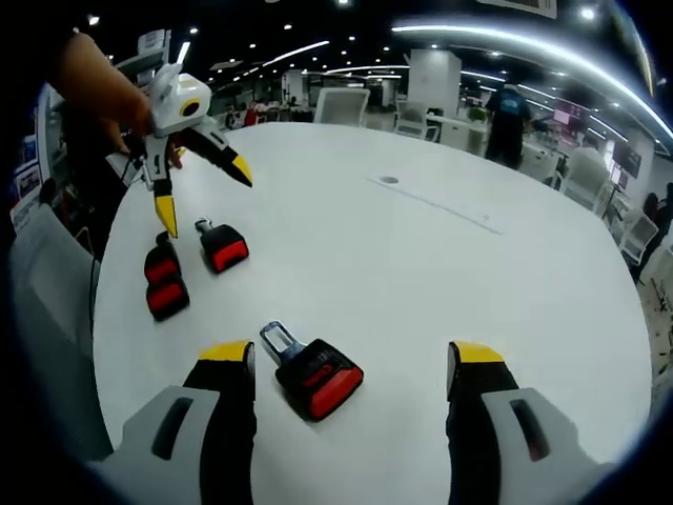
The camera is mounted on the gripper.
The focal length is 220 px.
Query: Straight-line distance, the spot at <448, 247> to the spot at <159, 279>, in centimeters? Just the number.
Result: 38.7
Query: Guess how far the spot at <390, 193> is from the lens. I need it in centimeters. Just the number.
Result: 44.7
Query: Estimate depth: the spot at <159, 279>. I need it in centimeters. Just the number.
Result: 19.6
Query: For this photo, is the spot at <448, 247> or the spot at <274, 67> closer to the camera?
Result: spot at <448, 247>
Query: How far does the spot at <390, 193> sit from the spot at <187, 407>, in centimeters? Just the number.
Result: 46.2
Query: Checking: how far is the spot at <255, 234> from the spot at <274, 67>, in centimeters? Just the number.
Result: 702.4
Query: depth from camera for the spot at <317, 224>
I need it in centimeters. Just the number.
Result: 34.4
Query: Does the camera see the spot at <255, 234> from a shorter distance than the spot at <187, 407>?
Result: nope
